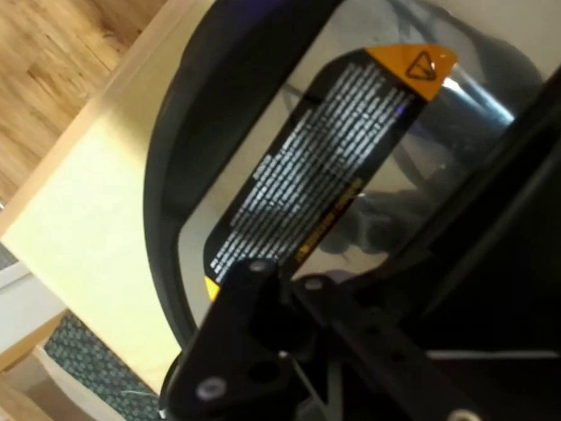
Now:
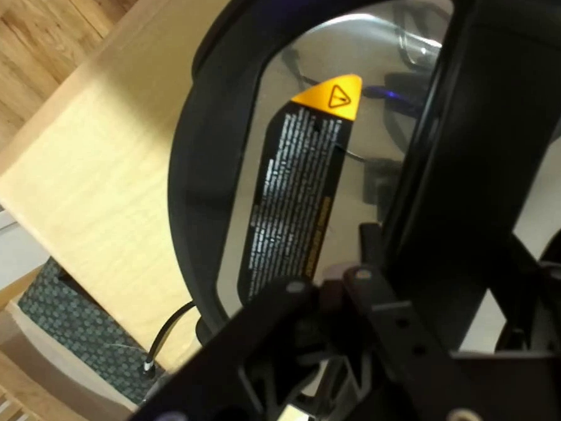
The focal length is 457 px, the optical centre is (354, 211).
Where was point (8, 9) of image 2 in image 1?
[34, 63]
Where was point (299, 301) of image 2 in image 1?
on the gripper
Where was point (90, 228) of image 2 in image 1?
[101, 272]
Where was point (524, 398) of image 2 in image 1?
on the gripper
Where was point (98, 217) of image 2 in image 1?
[108, 260]
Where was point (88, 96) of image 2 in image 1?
[93, 140]
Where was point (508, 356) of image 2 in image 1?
on the gripper
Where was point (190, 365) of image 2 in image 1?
on the gripper
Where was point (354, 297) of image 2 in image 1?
on the gripper
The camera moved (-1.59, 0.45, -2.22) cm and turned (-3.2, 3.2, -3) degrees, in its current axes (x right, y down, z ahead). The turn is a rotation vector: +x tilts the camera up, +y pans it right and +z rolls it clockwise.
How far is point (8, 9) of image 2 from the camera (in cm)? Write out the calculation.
Same point in image 1: (34, 63)
Lens distortion: small
With the camera's turn undone = (34, 63) rotated by (3.2, -3.2, 3) degrees = (-4, 9)
Disparity in x = -4 − 8 = -12 px
Pixels from centre = -4 − 354 = -358 px
Depth = (focal length × move right − pixels from centre × move ahead) ÷ disparity = (457 × (-1.59) − (-358) × (-2.22)) ÷ (-12) = (-726.63 − 794.76) ÷ (-12) = -1521.39 ÷ (-12) = 126.8 cm
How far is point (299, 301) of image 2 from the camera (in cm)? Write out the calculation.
Same point in image 1: it moves with the camera, so can't triangulate
Depth ≈ 11.3 cm
